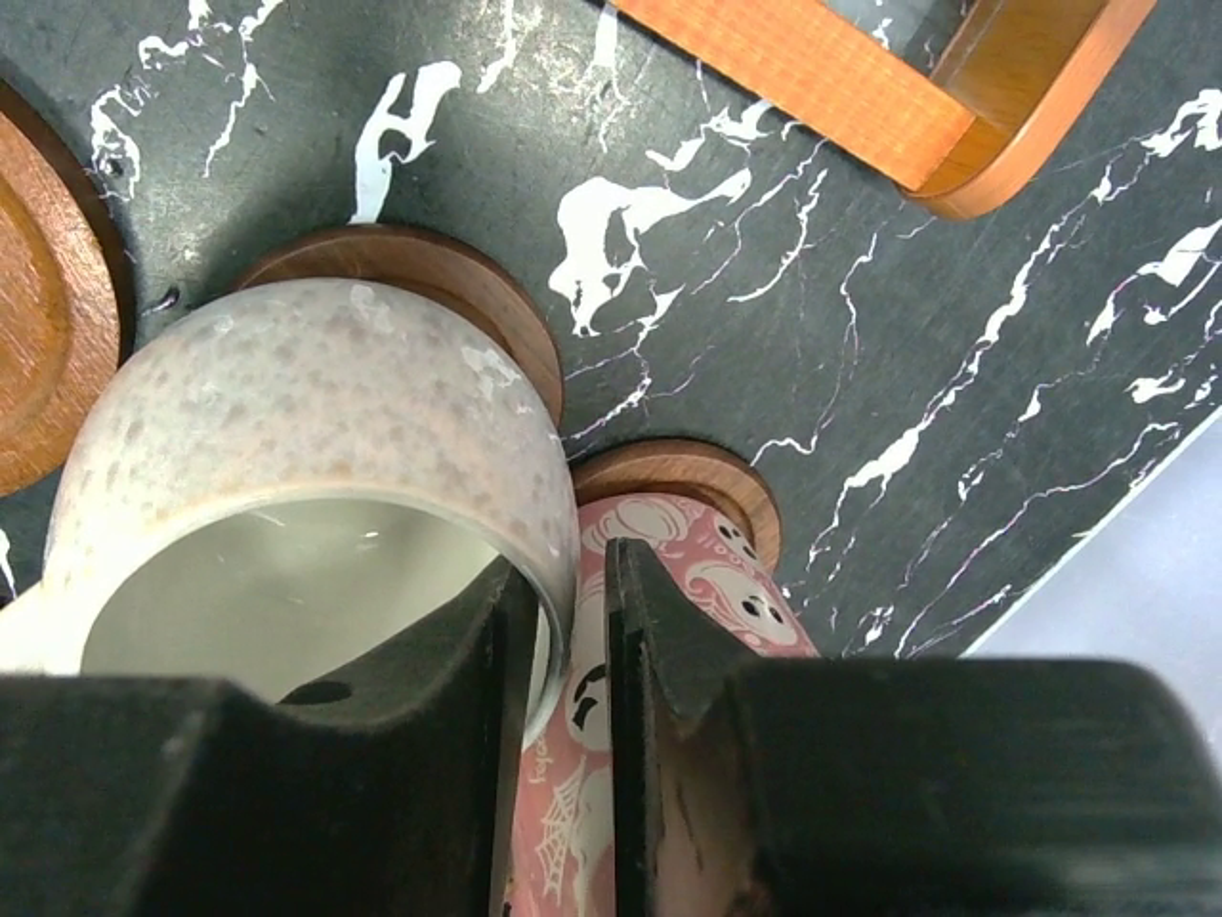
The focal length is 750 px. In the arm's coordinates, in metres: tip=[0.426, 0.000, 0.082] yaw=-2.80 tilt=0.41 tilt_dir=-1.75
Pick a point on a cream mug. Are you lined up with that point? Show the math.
Cream mug: pixel (298, 472)
Going straight down, the gripper lands at: (571, 550)
Offset right in the picture ≈ -0.042 m
Offset up in the picture ≈ 0.037 m
Picture right, in the arm's axes = (cos(yaw), sin(yaw)) = (cos(-2.80), sin(-2.80)) = (-0.942, -0.335)
Picture up, in the arm's axes = (-sin(yaw), cos(yaw)) = (0.335, -0.942)
Move = offset right · picture right + offset up · picture up = -0.042 · (-0.942, -0.335) + 0.037 · (0.335, -0.942) = (0.052, -0.021) m
New position = tip + move = (0.426, 0.000) + (0.052, -0.021) = (0.478, -0.021) m
Distance to move = √(0.052² + (-0.021)²) = 0.056 m
Lined up (within 0.02 m)? 0.056 ≥ 0.02, so no
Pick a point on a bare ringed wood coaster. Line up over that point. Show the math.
Bare ringed wood coaster: pixel (694, 469)
Going straight down, the gripper lands at: (571, 550)
Offset right in the picture ≈ 0.048 m
Offset up in the picture ≈ -0.022 m, ignoring height (the point only appears above the landing spot because of the viewpoint)
Picture right, in the arm's axes = (cos(yaw), sin(yaw)) = (cos(-2.80), sin(-2.80)) = (-0.942, -0.335)
Picture up, in the arm's axes = (-sin(yaw), cos(yaw)) = (0.335, -0.942)
Move = offset right · picture right + offset up · picture up = 0.048 · (-0.942, -0.335) + (-0.022) · (0.335, -0.942) = (-0.053, 0.005) m
New position = tip + move = (0.426, 0.000) + (-0.053, 0.005) = (0.373, 0.005) m
Distance to move = √((-0.053)² + 0.005²) = 0.053 m
Already lined up (within 0.02 m)? 0.053 ≥ 0.02, so no
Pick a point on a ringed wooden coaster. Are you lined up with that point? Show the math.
Ringed wooden coaster: pixel (65, 276)
Going straight down, the gripper lands at: (571, 550)
Offset right in the picture ≈ -0.095 m
Offset up in the picture ≈ 0.044 m
Picture right, in the arm's axes = (cos(yaw), sin(yaw)) = (cos(-2.80), sin(-2.80)) = (-0.942, -0.335)
Picture up, in the arm's axes = (-sin(yaw), cos(yaw)) = (0.335, -0.942)
Move = offset right · picture right + offset up · picture up = -0.095 · (-0.942, -0.335) + 0.044 · (0.335, -0.942) = (0.104, -0.010) m
New position = tip + move = (0.426, 0.000) + (0.104, -0.010) = (0.530, -0.010) m
Distance to move = √(0.104² + (-0.010)²) = 0.104 m
Lined up (within 0.02 m)? 0.104 ≥ 0.02, so no
